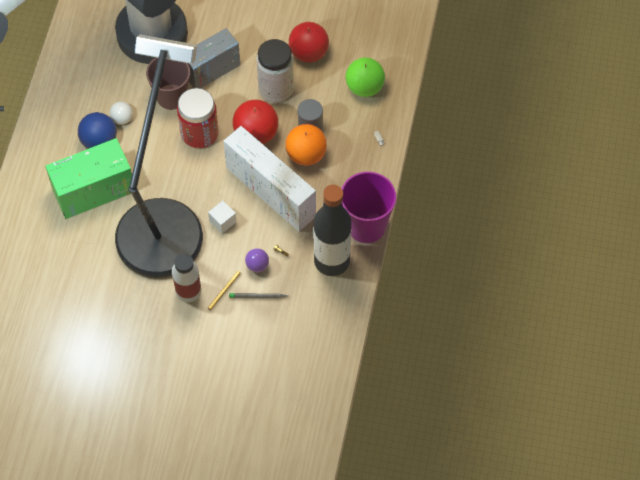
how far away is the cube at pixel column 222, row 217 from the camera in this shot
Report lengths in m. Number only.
2.7
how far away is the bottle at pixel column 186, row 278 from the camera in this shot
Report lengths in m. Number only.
2.6
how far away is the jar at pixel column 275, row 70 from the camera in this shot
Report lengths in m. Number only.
2.8
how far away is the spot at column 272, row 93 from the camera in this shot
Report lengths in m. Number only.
2.8
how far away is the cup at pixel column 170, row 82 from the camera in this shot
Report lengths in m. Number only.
2.9
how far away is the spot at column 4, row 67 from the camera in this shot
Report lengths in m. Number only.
3.8
